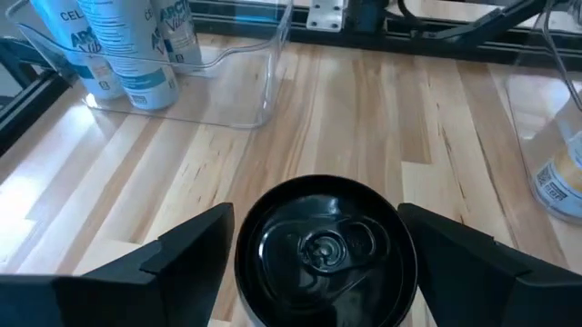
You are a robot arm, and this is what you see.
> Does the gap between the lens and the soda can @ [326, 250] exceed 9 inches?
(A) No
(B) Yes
(A)
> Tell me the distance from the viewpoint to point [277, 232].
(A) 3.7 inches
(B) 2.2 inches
(A)
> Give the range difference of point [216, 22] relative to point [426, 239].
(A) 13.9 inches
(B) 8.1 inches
(A)
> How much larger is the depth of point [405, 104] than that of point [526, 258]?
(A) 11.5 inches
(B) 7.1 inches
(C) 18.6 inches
(A)
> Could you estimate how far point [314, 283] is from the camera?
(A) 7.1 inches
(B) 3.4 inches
(B)
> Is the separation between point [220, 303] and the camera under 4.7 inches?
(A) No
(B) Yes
(A)
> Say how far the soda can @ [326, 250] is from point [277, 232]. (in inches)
0.6 inches.
